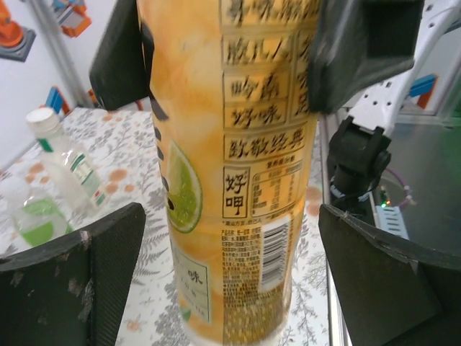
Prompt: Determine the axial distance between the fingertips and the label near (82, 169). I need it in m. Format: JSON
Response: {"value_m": 0.227}

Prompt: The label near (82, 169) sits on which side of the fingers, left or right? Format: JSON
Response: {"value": "left"}

